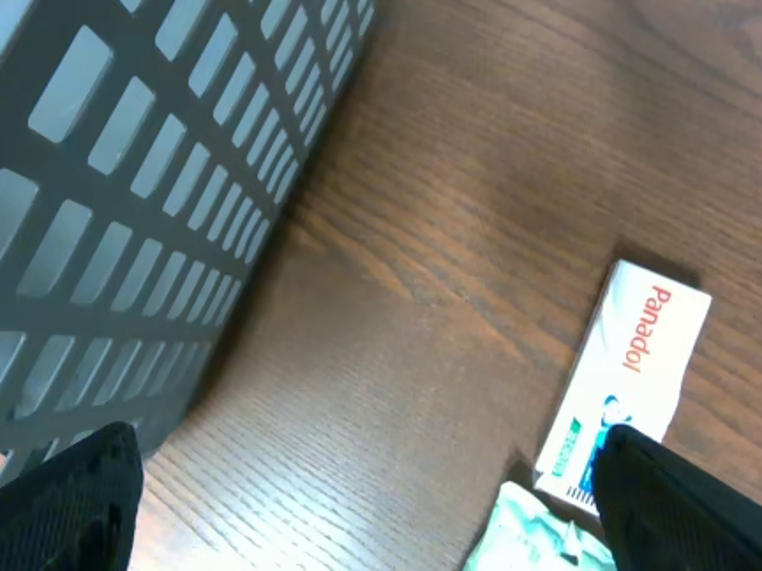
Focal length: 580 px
From the jaws, how far left or right is the package at (627, 378) in mm? right: 137mm
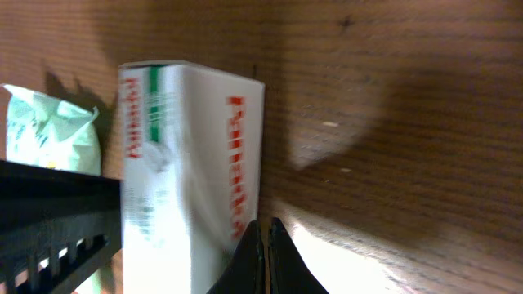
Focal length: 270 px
From the jaws, how far left or right is the box at (191, 105) in mm? left: 17mm
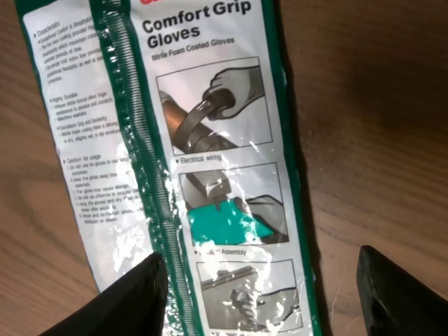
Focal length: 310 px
From the jaws, how far left or right is the package at (159, 69) in mm? left: 45mm
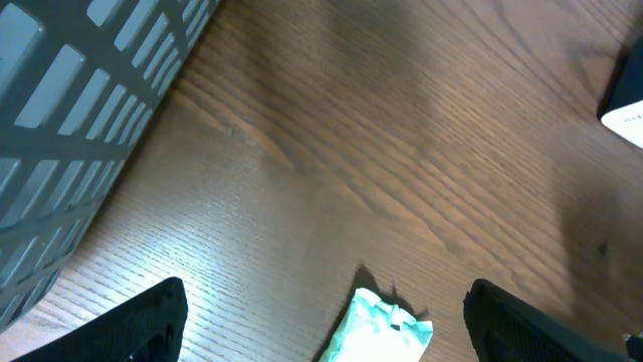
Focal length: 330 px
From the jaws, how far left or right is the pale green packet at (369, 340) in mm? right: 37mm
